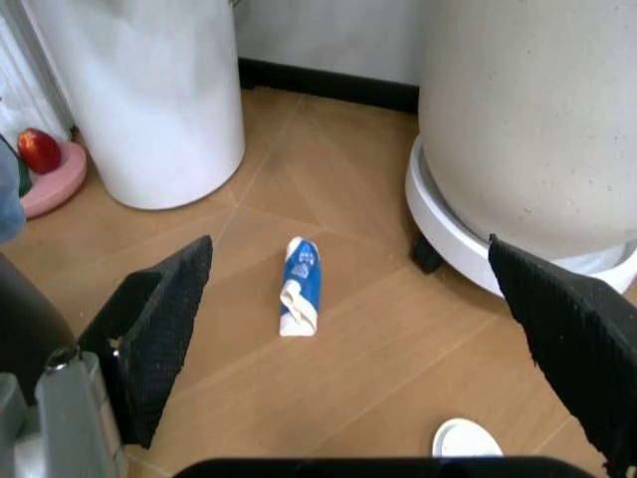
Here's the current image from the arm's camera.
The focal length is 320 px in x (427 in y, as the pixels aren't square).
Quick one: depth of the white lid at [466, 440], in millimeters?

420 mm

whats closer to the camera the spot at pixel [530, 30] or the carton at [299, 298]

The spot at pixel [530, 30]

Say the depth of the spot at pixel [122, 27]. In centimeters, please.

50.5 cm

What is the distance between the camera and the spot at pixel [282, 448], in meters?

0.432 m

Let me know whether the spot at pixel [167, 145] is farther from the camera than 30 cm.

Yes

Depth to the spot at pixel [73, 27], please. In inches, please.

19.8 in

